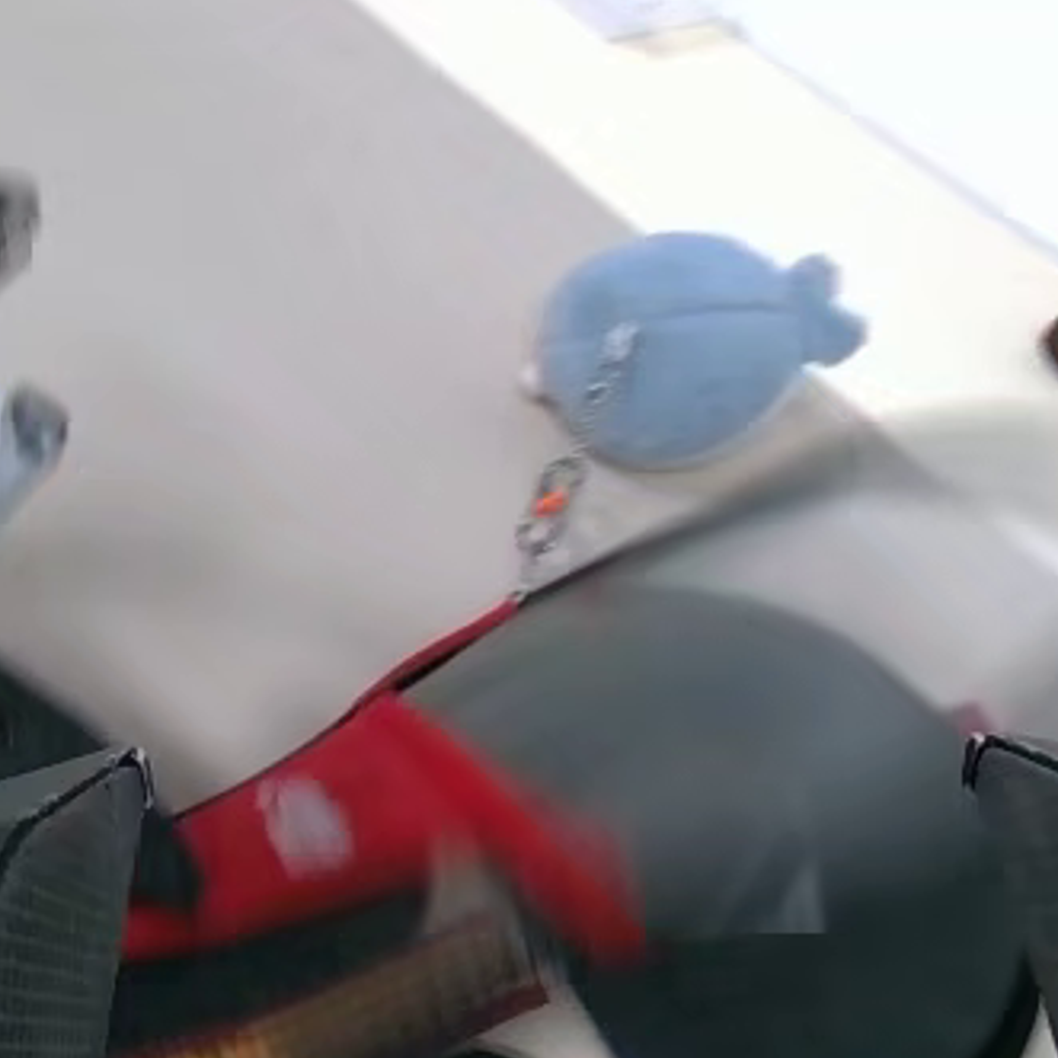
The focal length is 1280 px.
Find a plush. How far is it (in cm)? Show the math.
Location: (720, 324)
Endpoints: (568, 429), (773, 262)
Size in pixels = sqrt((773 - 568)**2 + (429 - 262)**2) = 264 px
Actual size ~ 8.5 cm
Depth = focal length * actual size / size in pixels = 1280 * 8.5 / 264 = 41.2 cm
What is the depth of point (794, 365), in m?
0.41
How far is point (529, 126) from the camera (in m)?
0.60
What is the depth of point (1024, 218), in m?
0.65
